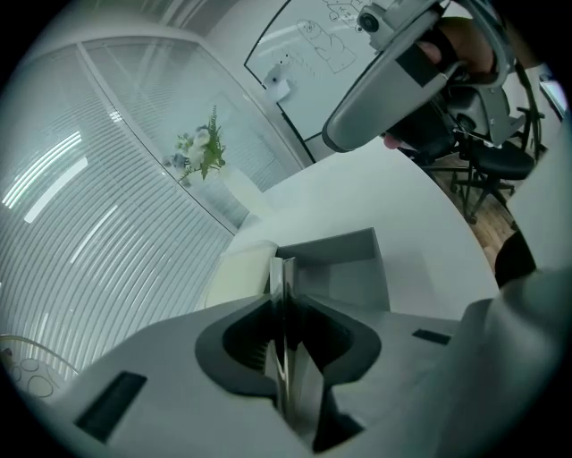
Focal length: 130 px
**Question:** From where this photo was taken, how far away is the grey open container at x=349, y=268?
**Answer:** 165 mm

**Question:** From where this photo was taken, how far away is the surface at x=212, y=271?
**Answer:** 445 mm

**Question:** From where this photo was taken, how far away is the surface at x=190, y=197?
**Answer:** 445 mm

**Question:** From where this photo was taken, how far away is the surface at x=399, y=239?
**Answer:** 149 mm

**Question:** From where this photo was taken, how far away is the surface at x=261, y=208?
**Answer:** 436 mm

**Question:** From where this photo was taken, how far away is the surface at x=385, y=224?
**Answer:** 177 mm

